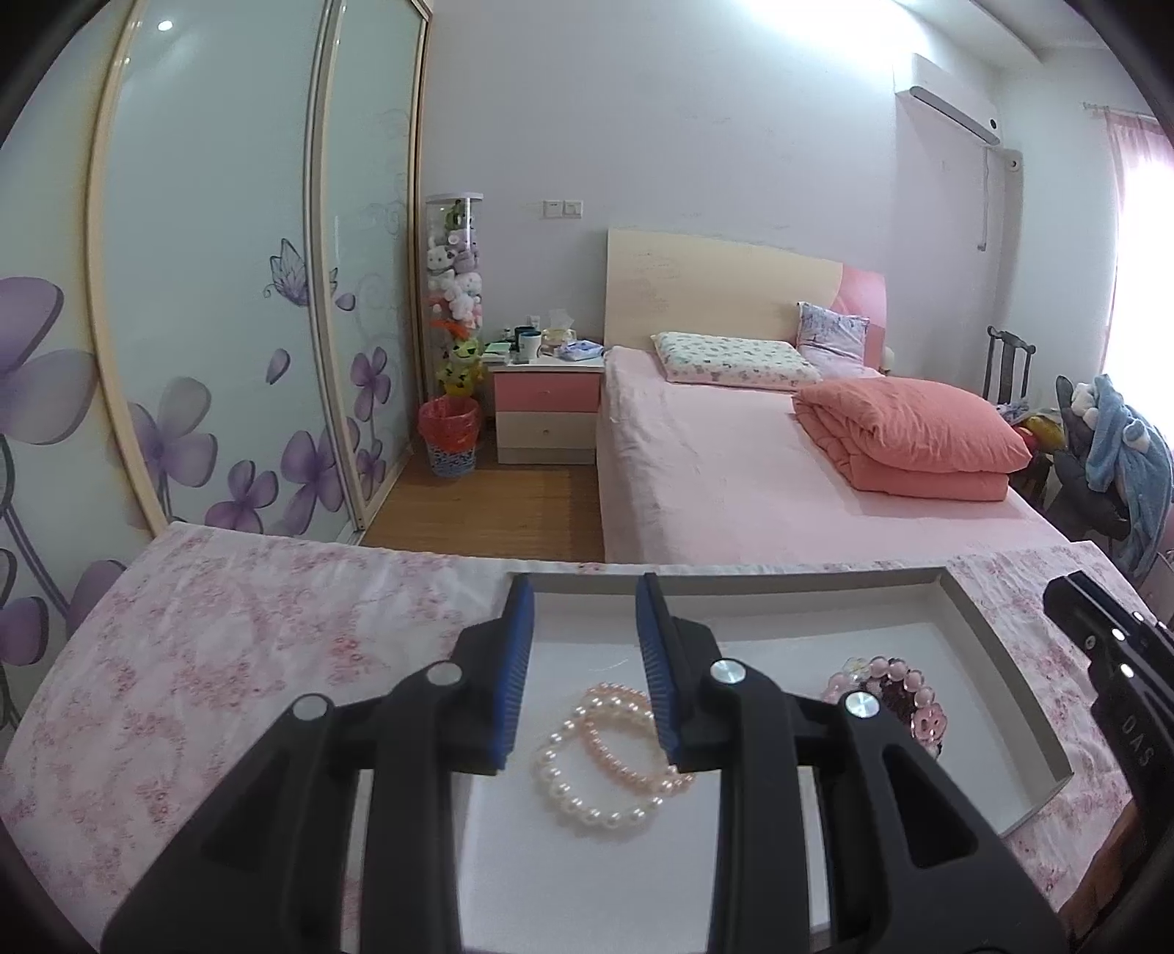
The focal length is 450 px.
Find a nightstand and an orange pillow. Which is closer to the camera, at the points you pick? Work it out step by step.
Nightstand: pixel (548, 398), depth ≈ 180.8 cm
Orange pillow: pixel (907, 422), depth ≈ 94.1 cm
Comparison: 94.1 < 180.8
Closer to the camera: orange pillow
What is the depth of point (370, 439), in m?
1.540
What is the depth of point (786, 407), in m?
1.492
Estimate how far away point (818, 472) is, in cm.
110.3
